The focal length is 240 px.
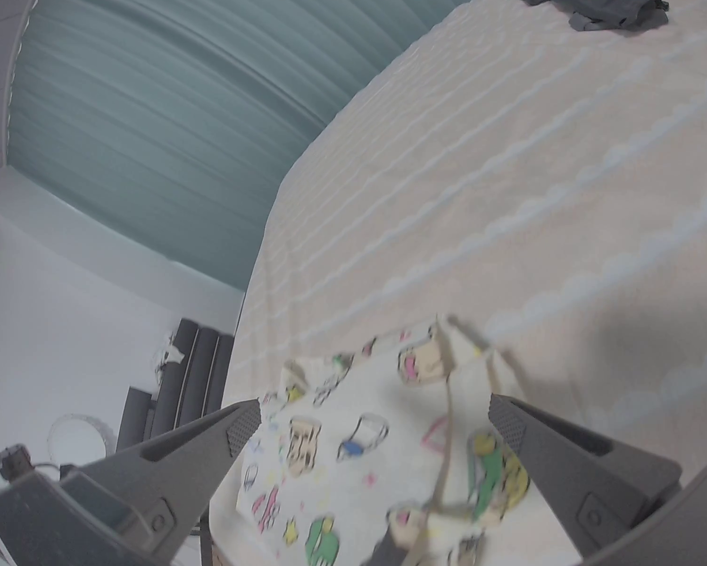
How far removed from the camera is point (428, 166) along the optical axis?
0.949ft

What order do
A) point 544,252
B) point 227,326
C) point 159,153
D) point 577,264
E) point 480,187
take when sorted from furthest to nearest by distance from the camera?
point 227,326 → point 159,153 → point 480,187 → point 544,252 → point 577,264

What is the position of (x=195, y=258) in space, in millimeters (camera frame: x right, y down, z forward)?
(-1366, -203, 1905)

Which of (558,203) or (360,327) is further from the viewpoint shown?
(360,327)

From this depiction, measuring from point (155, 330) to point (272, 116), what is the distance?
175.9 cm

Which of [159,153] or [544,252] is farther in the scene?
[159,153]

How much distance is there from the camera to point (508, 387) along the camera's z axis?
0.11 metres

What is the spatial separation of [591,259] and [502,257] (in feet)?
0.21

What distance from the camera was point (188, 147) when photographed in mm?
1240

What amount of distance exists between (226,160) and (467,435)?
68.74 inches

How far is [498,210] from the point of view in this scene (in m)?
0.18

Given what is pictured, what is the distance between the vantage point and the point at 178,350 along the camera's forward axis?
1630 mm

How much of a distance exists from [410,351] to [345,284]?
182 mm

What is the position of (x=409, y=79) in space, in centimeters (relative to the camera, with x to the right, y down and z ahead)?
(14.2, -54.6, 52.5)

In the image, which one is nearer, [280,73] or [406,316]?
[406,316]

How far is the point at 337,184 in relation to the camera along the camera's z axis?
52.1 cm

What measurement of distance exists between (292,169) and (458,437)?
4.251ft

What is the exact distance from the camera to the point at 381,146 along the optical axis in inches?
17.16

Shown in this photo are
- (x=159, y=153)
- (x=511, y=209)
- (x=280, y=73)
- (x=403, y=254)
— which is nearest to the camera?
(x=511, y=209)

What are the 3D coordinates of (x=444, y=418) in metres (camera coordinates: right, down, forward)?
(0.047, 0.071, 0.113)

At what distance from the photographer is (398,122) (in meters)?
0.43

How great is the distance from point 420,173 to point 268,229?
29.31 inches

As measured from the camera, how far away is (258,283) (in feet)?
2.23
